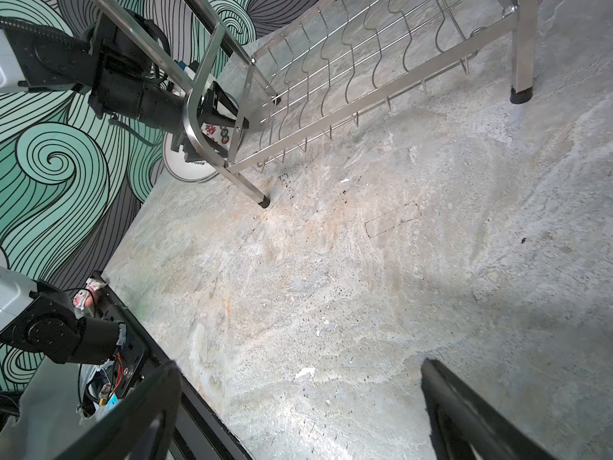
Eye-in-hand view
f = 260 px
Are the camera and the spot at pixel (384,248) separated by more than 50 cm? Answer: No
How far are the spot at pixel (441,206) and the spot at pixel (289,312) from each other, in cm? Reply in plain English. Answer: Around 18.2 cm.
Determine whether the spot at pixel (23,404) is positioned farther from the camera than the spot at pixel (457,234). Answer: Yes
